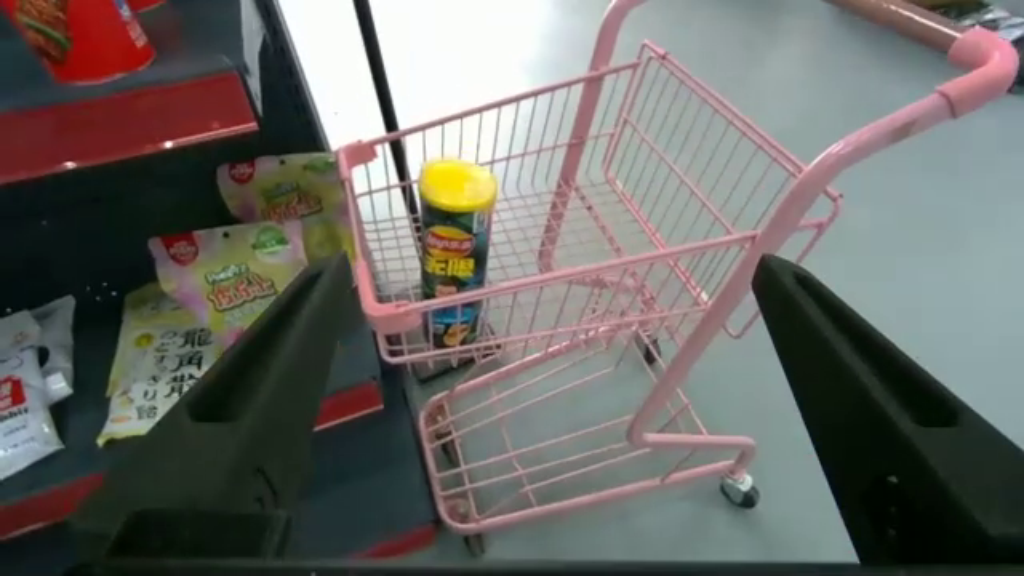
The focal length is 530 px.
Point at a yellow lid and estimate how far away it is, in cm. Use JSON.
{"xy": [456, 183], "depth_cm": 45.0}
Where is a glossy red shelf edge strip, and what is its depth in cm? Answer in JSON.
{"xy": [66, 136], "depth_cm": 35.0}
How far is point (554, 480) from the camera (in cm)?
108.5
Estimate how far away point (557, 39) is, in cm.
259.1
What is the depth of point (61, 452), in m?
0.63
